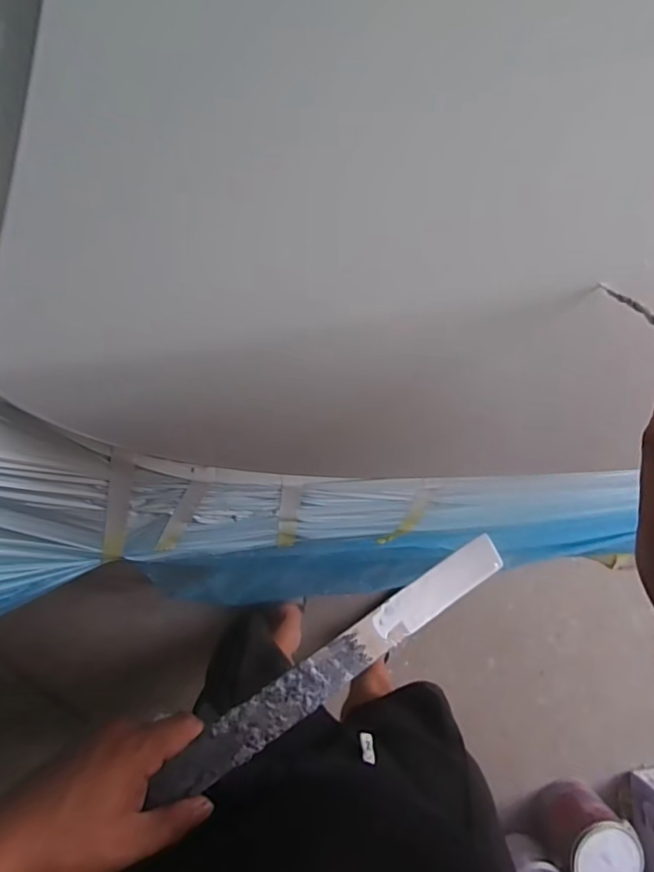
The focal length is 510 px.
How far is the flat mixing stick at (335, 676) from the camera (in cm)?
36.5
